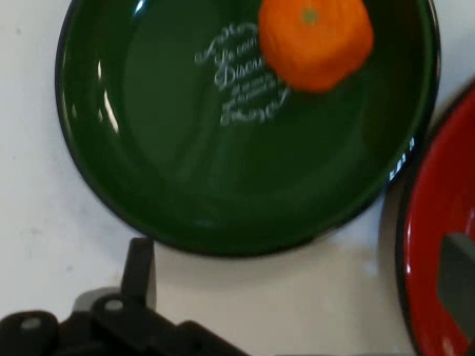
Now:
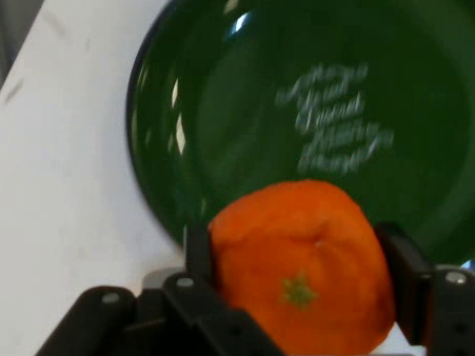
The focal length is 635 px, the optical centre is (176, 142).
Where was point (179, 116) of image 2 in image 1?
[105, 90]
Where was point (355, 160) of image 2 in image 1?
[270, 108]
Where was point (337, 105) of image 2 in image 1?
[249, 61]
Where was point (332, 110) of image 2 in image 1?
[245, 65]
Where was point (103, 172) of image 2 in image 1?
[46, 150]
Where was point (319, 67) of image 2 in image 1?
[230, 27]
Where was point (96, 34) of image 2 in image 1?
[23, 19]
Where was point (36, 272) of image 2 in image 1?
out of view
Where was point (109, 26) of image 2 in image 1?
[34, 11]
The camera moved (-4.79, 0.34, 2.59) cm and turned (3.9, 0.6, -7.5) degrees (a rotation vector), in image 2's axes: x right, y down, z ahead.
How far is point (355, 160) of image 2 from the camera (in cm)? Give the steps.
Match in image 1: (270, 108)
Lens distortion: small
Corrected for the turn = (270, 108) rotated by (-3.9, -0.6, 7.5) degrees = (264, 163)
Disparity in x = 264 − 355 = -91 px
Pixels from centre = 264 − 176 = 88 px
Depth = (focal length × move right − pixels from centre × move ahead) ÷ disparity = (635 × (-4.79) − 88 × 2.59) ÷ (-91) = (-3041.65 − 227.92) ÷ (-91) = -3269.57 ÷ (-91) = 35.9 cm
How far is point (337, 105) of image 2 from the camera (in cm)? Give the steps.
Match in image 1: (249, 61)
Lens distortion: small
Corrected for the turn = (249, 61) rotated by (-3.9, -0.6, 7.5) degrees = (249, 114)
Disparity in x = 249 − 337 = -88 px
Pixels from centre = 249 − 176 = 73 px
Depth = (focal length × move right − pixels from centre × move ahead) ÷ disparity = (635 × (-4.79) − 73 × 2.59) ÷ (-88) = (-3041.65 − 189.07) ÷ (-88) = -3230.72 ÷ (-88) = 36.7 cm
